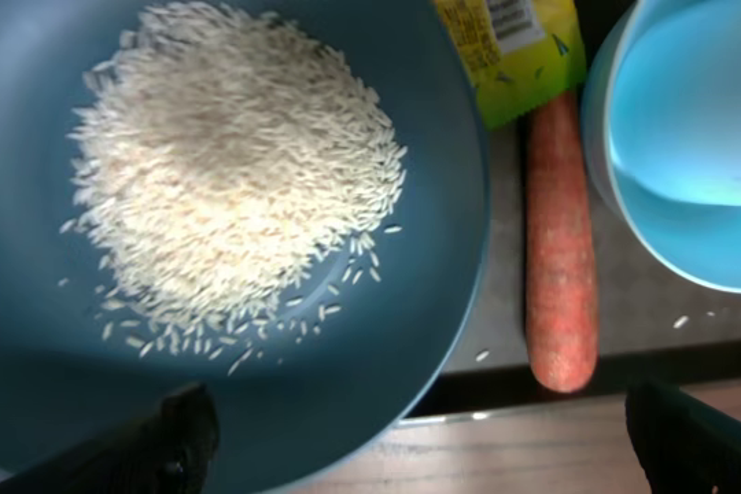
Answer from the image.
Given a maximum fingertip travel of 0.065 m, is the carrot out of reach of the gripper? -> Yes.
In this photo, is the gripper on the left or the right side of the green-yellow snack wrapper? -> Left.
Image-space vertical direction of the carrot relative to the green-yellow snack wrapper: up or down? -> Down.
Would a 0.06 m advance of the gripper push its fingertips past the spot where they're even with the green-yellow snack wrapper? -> No.
